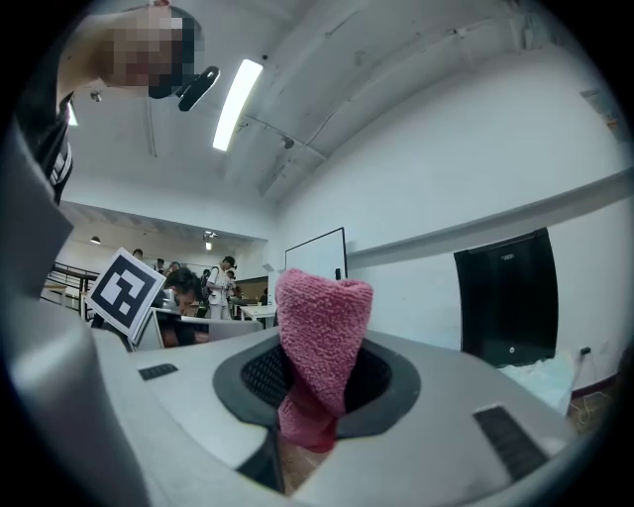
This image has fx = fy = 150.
What's the camera depth reading for the pink cloth near x=323, y=338, in feet?
Answer: 0.2 ft
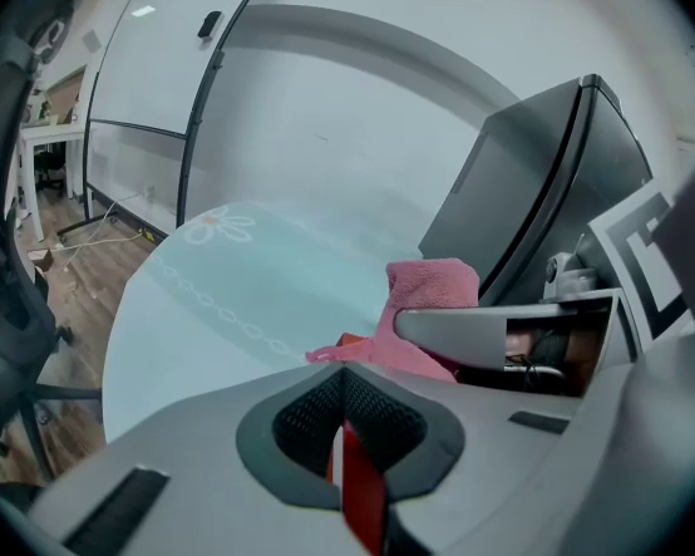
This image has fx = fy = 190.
What's the camera depth reading for the cloth near x=429, y=303, in feet?
Answer: 0.4 ft
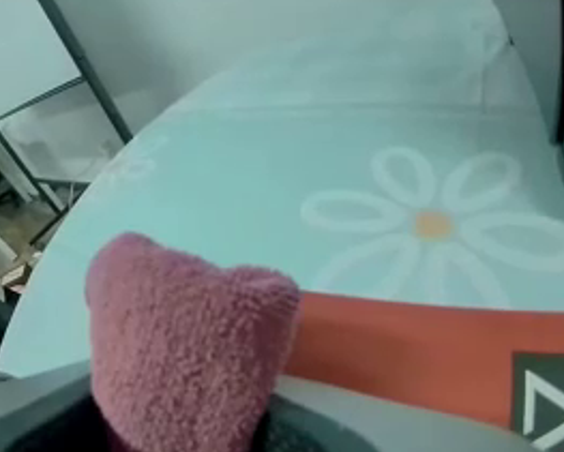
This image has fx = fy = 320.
What's the camera depth reading for pixel x=436, y=294, in feet?
Answer: 0.5 ft
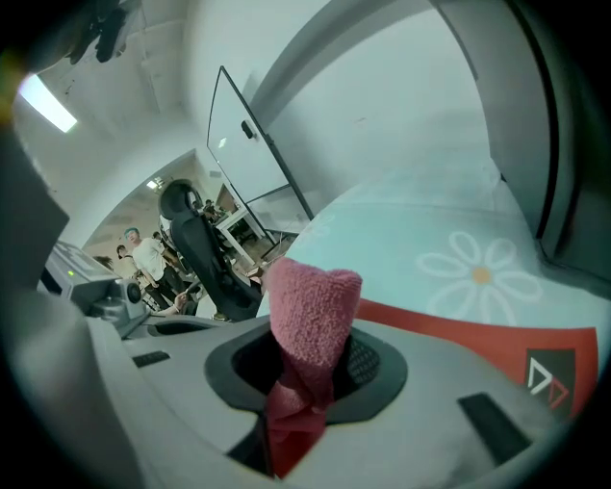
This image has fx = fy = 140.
What's the camera depth reading for the fluffy pink cloth near x=313, y=304, in feet?
Answer: 0.2 ft
